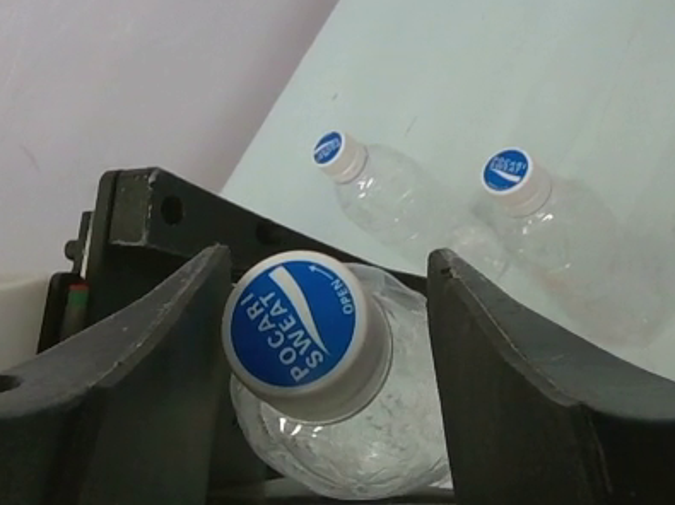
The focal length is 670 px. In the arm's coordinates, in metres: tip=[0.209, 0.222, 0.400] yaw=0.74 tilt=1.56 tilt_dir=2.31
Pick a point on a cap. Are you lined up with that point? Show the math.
Cap: pixel (308, 342)
Where the gripper would land, going straight down: (408, 319)
Gap right in the picture ≈ 0.005 m, after correcting for the viewing angle (in raw pixels, the point is left of the landing spot)
Gap up in the picture ≈ -0.025 m
Picture right, in the arm's axes = (cos(yaw), sin(yaw)) = (cos(0.74), sin(0.74)) = (0.738, 0.674)
Picture up, in the arm's axes = (-sin(yaw), cos(yaw)) = (-0.674, 0.738)
Move = gap right · picture right + gap up · picture up = 0.005 · (0.738, 0.674) + (-0.025) · (-0.674, 0.738) = (0.021, -0.015) m
New position = tip + move = (0.209, 0.222) + (0.021, -0.015) = (0.230, 0.207) m
Distance to move = √(0.021² + (-0.015)²) = 0.026 m
Lined up (within 0.02 m)? 0.026 ≥ 0.02, so no
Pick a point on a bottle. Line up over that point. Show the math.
Bottle: pixel (387, 193)
Where the gripper would land, going straight down: (408, 319)
Gap right in the picture ≈ -0.116 m
Gap up in the picture ≈ 0.207 m
Picture right, in the arm's axes = (cos(yaw), sin(yaw)) = (cos(0.74), sin(0.74)) = (0.738, 0.674)
Picture up, in the arm's axes = (-sin(yaw), cos(yaw)) = (-0.674, 0.738)
Move = gap right · picture right + gap up · picture up = -0.116 · (0.738, 0.674) + 0.207 · (-0.674, 0.738) = (-0.225, 0.075) m
New position = tip + move = (0.209, 0.222) + (-0.225, 0.075) = (-0.016, 0.297) m
Distance to move = √((-0.225)² + 0.075²) = 0.237 m
Lined up to begin with (within 0.02 m)? 0.237 ≥ 0.02, so no
